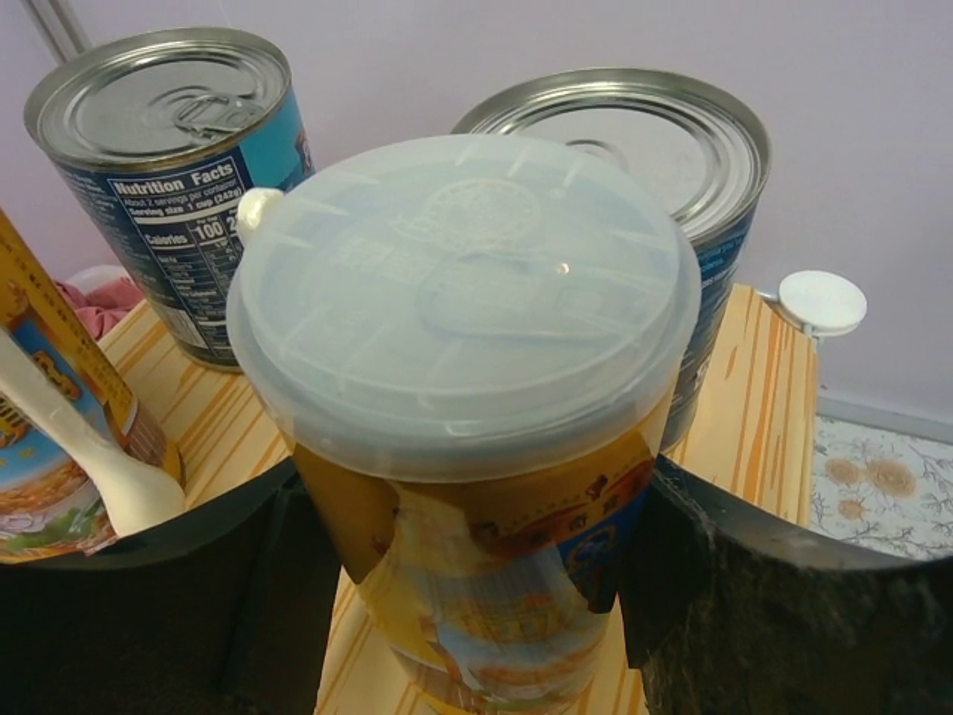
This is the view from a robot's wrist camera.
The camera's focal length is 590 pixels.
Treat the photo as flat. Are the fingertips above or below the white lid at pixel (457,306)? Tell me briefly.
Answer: The fingertips appear below the white lid at pixel (457,306) in the photo.
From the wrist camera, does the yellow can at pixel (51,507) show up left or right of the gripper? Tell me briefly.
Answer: Left for the yellow can at pixel (51,507).
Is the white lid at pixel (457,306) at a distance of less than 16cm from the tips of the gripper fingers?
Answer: yes
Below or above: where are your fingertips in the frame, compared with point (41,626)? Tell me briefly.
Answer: In the frame, the fingertips are above point (41,626).
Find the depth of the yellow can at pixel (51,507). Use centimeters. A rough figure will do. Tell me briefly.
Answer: Approximately 17cm.
